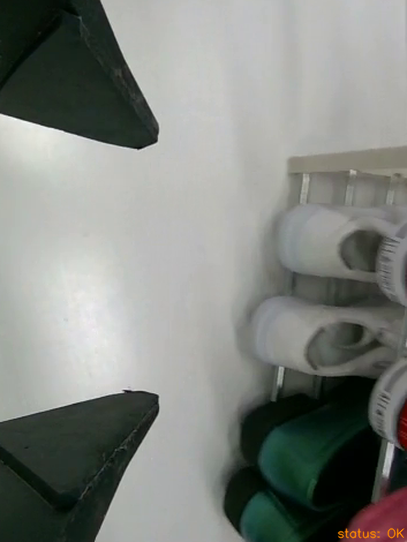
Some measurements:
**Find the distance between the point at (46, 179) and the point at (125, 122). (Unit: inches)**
11.2

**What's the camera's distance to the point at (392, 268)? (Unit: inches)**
11.3

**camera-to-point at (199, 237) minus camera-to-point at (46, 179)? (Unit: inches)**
2.5

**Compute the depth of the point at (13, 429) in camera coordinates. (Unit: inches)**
4.4

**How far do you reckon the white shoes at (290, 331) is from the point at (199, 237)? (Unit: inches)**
5.1

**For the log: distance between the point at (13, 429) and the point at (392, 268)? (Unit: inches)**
9.7

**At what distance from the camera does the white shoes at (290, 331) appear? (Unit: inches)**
16.1

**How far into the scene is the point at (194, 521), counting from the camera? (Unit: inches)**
20.4

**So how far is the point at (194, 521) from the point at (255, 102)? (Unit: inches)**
18.5

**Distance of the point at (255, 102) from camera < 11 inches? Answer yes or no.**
no

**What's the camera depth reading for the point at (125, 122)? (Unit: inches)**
5.2

